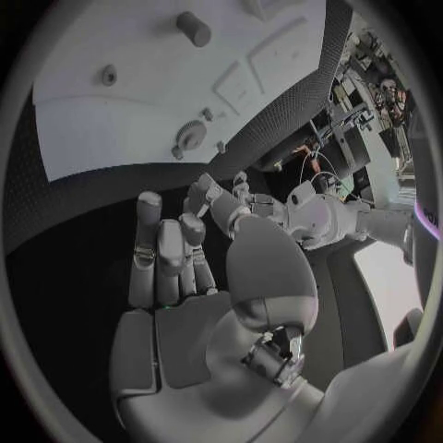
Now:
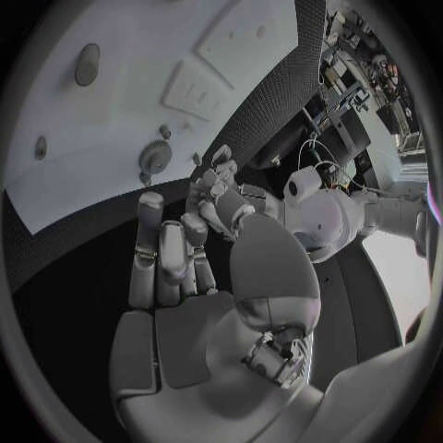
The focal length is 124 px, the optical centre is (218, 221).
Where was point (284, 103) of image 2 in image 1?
[297, 114]
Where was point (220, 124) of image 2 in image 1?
[245, 120]
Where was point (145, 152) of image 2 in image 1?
[185, 128]
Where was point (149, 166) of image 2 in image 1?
[186, 141]
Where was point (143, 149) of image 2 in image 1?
[185, 124]
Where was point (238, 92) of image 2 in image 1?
[266, 97]
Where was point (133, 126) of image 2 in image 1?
[185, 100]
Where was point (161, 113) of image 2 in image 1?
[209, 98]
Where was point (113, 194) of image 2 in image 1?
[145, 160]
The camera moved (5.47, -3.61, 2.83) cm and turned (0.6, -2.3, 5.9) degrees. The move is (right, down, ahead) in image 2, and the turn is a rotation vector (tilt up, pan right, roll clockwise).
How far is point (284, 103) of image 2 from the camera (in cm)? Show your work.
In image 1: (297, 114)
Lens distortion: too large to triangulate
Depth ≈ 30.9 cm
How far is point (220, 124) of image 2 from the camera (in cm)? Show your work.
In image 1: (245, 120)
Lens distortion: too large to triangulate
Depth ≈ 24.3 cm
